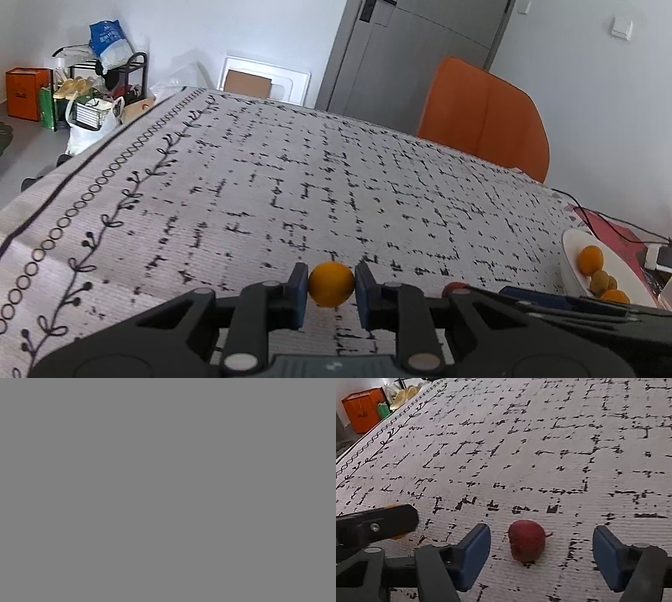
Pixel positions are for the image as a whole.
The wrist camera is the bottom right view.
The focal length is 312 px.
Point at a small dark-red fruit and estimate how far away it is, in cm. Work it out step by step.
Pixel: (527, 545)
Opposite edges: (507, 533), (544, 549)
Span in pixels = √((544 - 507)² + (549 - 533)²) = 40 px
Real span ≈ 2.3 cm
Distance from the camera = focal length × real span / span in pixels = 312 × 2.3 / 40 = 17.9 cm
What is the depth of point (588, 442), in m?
0.26
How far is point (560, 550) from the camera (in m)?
0.18
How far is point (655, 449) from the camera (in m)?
0.23
